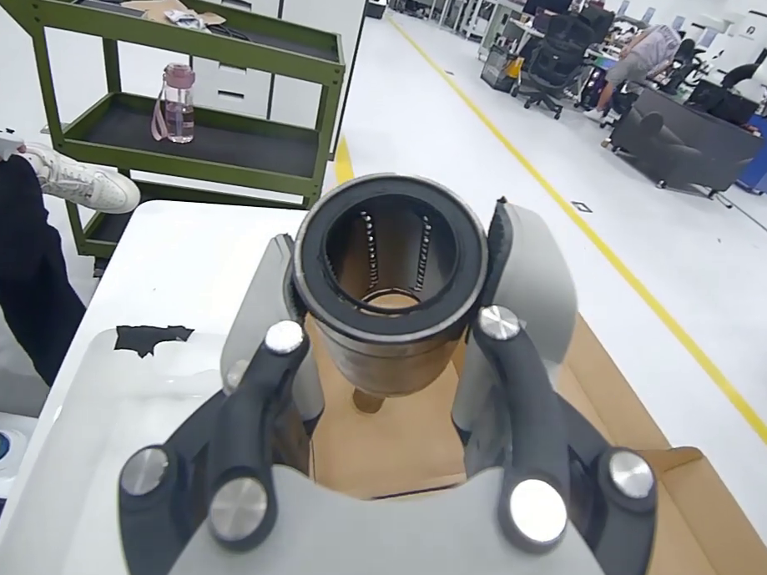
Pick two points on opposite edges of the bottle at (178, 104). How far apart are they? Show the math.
Real size: about 21.4 cm
Edges: (178, 63), (178, 143)
Size in the image = 143 - 63 = 80 px
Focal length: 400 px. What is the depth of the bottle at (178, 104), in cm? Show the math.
Depth = focal length * real size / size in the image = 400 * 21.4 / 80 = 107.0 cm
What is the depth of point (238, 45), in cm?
82.5
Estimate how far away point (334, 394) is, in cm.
46.2
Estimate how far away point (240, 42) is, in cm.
82.7
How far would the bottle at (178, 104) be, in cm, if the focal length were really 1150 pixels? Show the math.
Depth = focal length * real size / size in the image = 1150 * 21.4 / 80 = 307.6 cm
